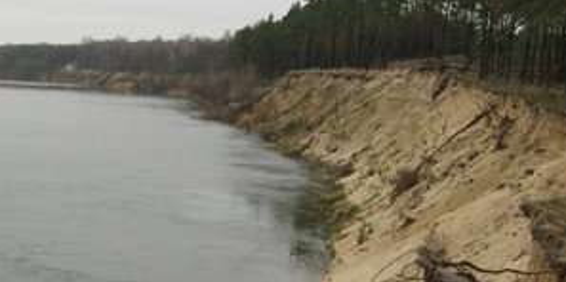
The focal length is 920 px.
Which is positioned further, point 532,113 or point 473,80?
point 473,80

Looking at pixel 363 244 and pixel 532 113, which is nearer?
pixel 363 244

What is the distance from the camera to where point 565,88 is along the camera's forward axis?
44.8 metres

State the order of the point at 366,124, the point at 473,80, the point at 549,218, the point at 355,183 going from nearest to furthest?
1. the point at 549,218
2. the point at 355,183
3. the point at 473,80
4. the point at 366,124

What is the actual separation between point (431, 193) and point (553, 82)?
22.2 meters

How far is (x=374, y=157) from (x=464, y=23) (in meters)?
30.2

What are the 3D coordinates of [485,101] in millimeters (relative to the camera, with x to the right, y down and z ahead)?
(9213, -1826, 43481)

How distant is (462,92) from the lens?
161ft

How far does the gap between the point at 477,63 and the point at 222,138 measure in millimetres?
21050

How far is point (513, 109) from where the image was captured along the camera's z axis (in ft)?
125

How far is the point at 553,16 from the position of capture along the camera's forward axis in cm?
4583

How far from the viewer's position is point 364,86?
72240 mm

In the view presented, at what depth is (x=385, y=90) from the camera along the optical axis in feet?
213

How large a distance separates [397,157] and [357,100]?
23.3 m

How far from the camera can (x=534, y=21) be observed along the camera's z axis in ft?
163

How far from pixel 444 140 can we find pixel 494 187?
50.7 feet

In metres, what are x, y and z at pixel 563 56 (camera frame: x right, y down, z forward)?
(15.47, -4.76, 52.90)

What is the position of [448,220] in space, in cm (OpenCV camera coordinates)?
(417, 198, 2411)

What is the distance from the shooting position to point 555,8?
4376cm

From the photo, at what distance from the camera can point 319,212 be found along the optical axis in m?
37.7

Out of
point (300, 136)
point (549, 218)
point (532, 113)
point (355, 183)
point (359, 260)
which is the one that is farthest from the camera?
point (300, 136)

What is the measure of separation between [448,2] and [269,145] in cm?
1815

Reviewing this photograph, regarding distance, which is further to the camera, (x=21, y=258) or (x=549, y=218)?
(x=21, y=258)
